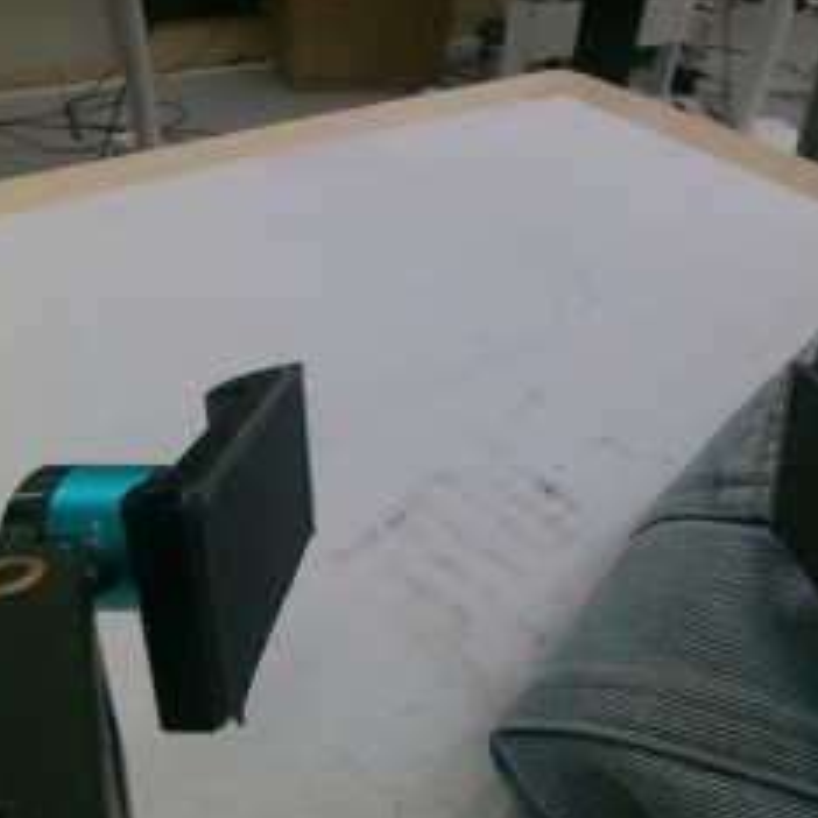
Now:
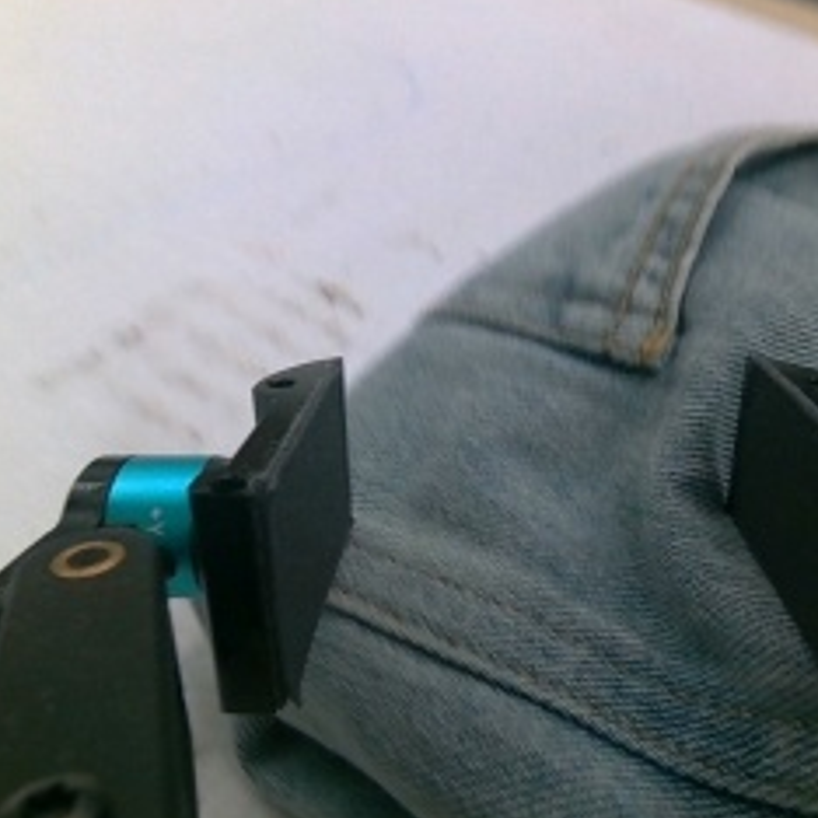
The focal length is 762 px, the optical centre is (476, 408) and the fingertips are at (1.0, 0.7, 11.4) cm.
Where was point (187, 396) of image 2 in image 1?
[450, 577]
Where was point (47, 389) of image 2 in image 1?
[341, 562]
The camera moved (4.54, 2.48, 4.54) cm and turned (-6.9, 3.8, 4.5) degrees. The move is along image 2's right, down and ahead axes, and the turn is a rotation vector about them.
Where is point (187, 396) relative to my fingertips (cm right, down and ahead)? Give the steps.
Match in image 1: (450, 577)
Lens distortion: small
With the camera's turn undone = (450, 577) rotated by (6.9, -3.8, -4.5) degrees = (410, 487)
Shift in x = 410 − 187 = 223 px
Pixels from centre = 410 − 476 = -66 px
Depth = (focal length × move right − pixels from centre × move ahead) ÷ shift = (762 × 4.54 − (-66) × 4.54) ÷ 223 = (3459.48 − (-299.64)) ÷ 223 = 3759.12 ÷ 223 = 16.9 cm
Right of the camera = (x − centre x) × depth ÷ focal length = (187 − 476) × 16.9 ÷ 762 = -6.4 cm
Down from the camera = (y − centre y) × depth ÷ focal length = (396 − 408) × 16.9 ÷ 762 = -0.3 cm
Offset = (right, down, depth) − fingertips = (-6.4, -0.3, 16.9) − (1.0, 0.7, 11.4) = (-7.4, -1.0, 5.5) cm
Between the fingers? no
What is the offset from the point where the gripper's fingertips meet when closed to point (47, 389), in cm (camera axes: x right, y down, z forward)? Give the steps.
Match in image 1: (341, 562)
Lens distortion: small
With the camera's turn undone = (341, 562) rotated by (6.9, -3.8, -4.5) degrees = (300, 482)
Shift in x = 300 − 47 = 253 px
Pixels from centre = 300 − 476 = -176 px
Depth = (focal length × move right − pixels from centre × move ahead) ÷ shift = (762 × 4.54 − (-176) × 4.54) ÷ 253 = (3459.48 − (-799.04)) ÷ 253 = 4258.52 ÷ 253 = 16.8 cm
Right of the camera = (x − centre x) × depth ÷ focal length = (47 − 476) × 16.8 ÷ 762 = -9.5 cm
Down from the camera = (y − centre y) × depth ÷ focal length = (389 − 408) × 16.8 ÷ 762 = -0.4 cm
Offset = (right, down, depth) − fingertips = (-9.5, -0.4, 16.8) − (1.0, 0.7, 11.4) = (-10.5, -1.1, 5.4) cm
Between the fingers? no
